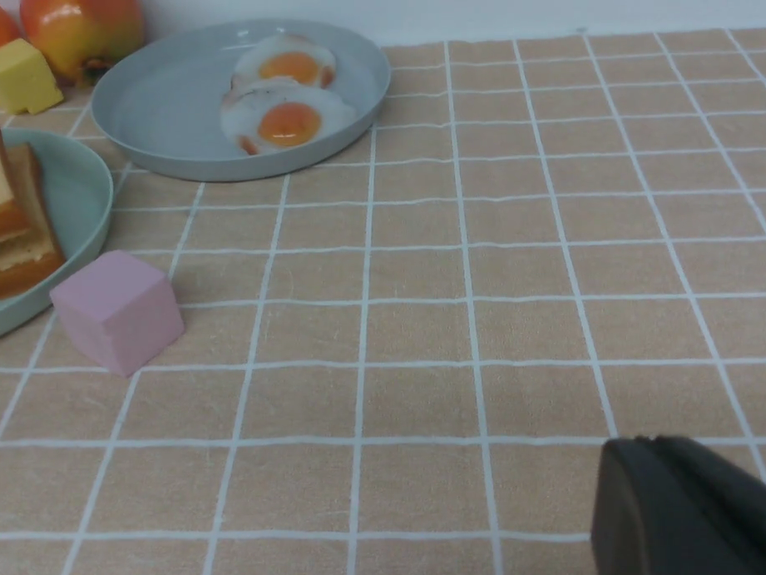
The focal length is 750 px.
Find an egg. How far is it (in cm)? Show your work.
Location: (280, 115)
Edge pixels: (222, 127), (340, 97)
Size in the image = √((340 − 222)² + (127 − 97)²) = 122 px
Real size ≈ 7.5 cm
Depth = focal length × real size ÷ size in the image = 750 × 7.5 ÷ 122 = 46.1 cm
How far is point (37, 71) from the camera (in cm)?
48.9
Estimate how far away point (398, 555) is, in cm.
25.3
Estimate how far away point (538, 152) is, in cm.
42.8
